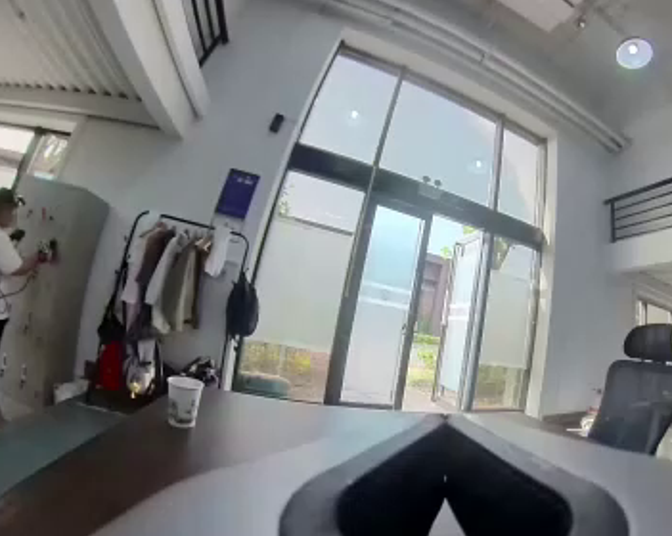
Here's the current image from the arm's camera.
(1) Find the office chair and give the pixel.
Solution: <638, 395>
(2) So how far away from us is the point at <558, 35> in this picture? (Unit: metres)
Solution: 2.64 m.
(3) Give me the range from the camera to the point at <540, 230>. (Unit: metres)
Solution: 3.16 m.
